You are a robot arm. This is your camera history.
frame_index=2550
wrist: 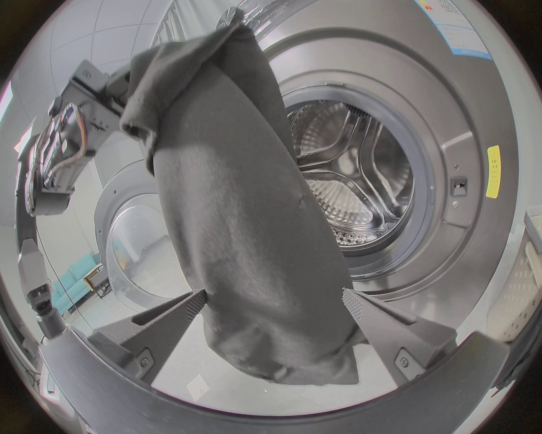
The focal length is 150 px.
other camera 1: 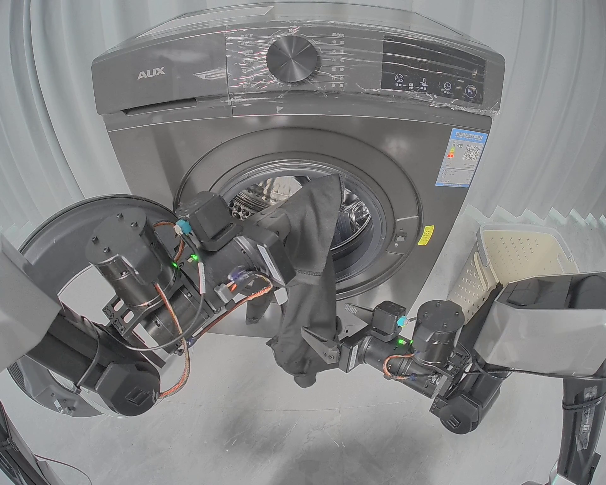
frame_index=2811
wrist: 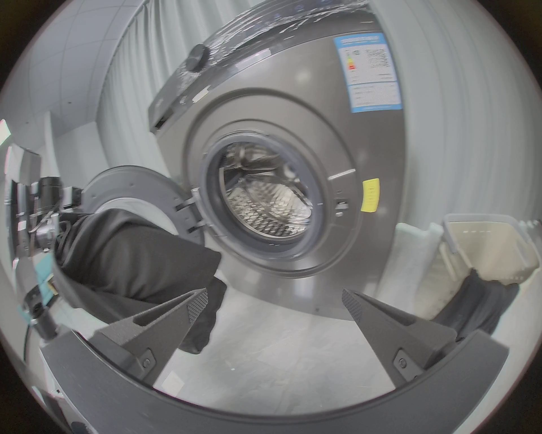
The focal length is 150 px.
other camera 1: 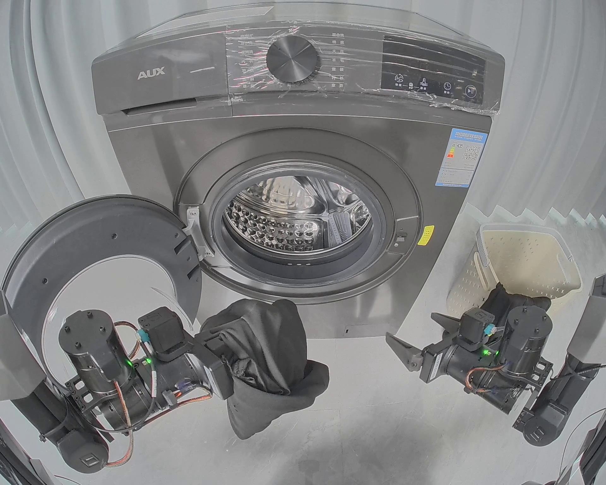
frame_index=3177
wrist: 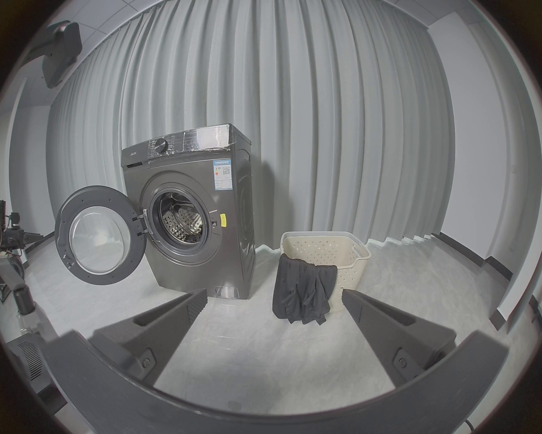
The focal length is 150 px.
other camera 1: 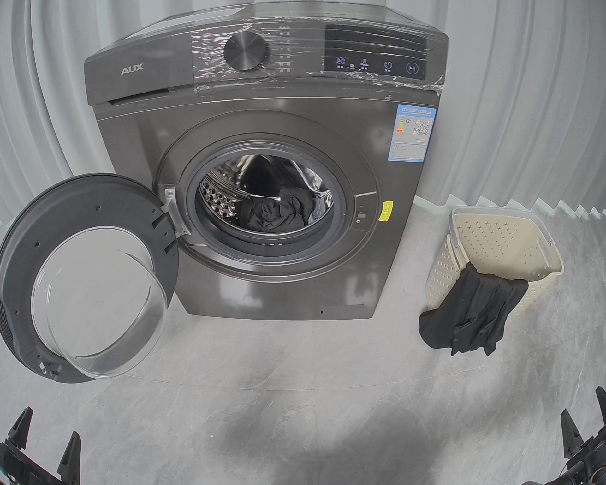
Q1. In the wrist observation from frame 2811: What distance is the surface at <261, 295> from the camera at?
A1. The camera is separated from the surface at <261, 295> by 560 millimetres.

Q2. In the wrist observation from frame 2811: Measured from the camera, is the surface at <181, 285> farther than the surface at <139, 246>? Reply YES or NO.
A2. YES.

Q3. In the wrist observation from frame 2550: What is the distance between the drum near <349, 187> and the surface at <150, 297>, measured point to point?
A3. Measured point to point, the drum near <349, 187> and the surface at <150, 297> are 724 millimetres apart.

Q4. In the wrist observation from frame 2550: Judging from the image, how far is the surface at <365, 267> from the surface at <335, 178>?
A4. The 3D distance between the surface at <365, 267> and the surface at <335, 178> comes to 338 millimetres.

